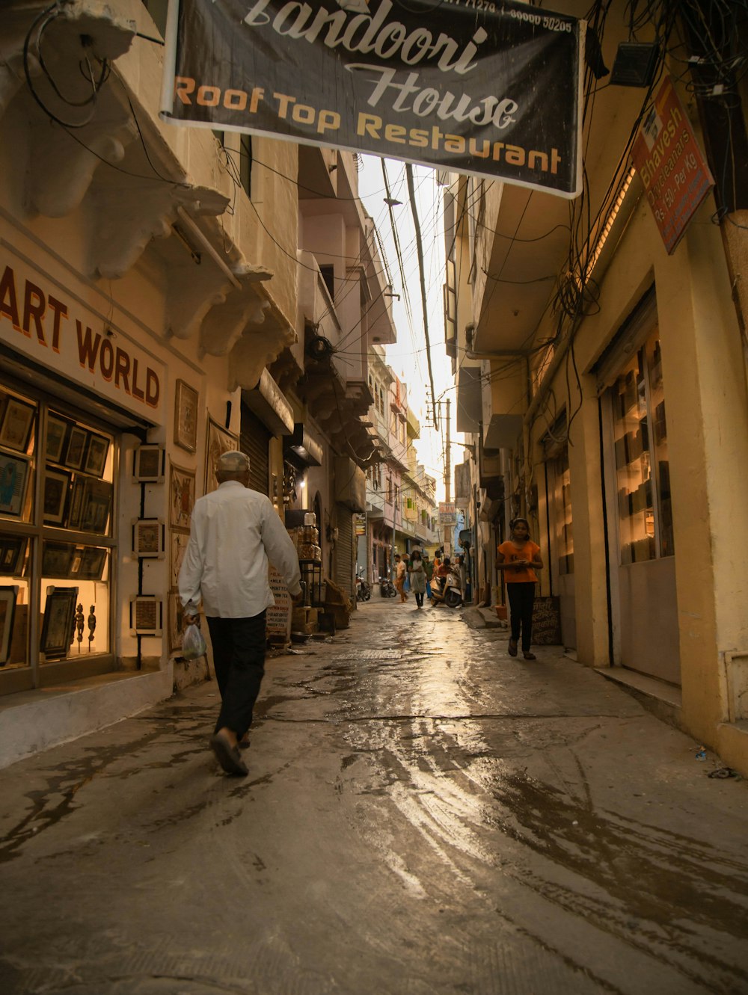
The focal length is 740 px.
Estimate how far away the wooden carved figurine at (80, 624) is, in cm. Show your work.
Endpoints: (80, 602), (80, 652)
True span ≈ 37.0 cm
Apparent span = 652 - 602 = 50 px
Distance from the camera = focal length × true span / apparent span = 740 × 37.0 / 50 = 547.6 cm
